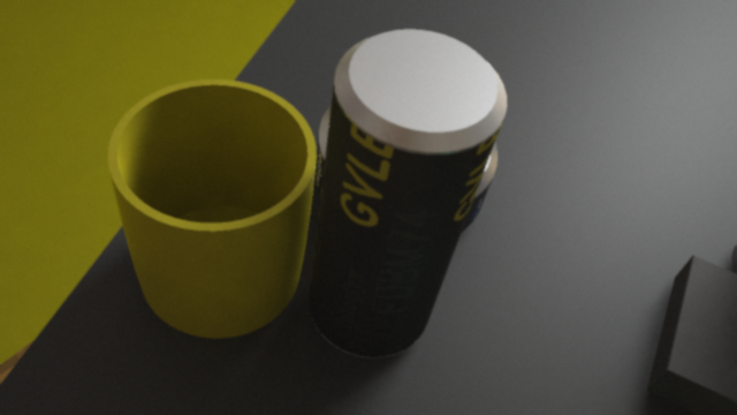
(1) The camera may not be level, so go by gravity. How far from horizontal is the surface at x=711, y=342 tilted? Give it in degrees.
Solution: Roughly 0°.
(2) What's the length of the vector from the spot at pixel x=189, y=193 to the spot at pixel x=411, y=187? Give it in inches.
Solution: Roughly 5.7 inches.
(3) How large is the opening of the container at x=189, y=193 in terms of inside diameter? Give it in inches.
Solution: Roughly 2.7 inches.
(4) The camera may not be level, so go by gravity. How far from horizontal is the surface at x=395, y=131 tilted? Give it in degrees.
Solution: Roughly 45°.
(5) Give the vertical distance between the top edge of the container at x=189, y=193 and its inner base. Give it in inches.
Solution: Roughly 2.9 inches.
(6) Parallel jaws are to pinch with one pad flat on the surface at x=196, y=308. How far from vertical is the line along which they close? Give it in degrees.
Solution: Roughly 88°.
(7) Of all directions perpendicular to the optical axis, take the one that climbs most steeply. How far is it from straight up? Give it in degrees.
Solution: Roughly 51°.
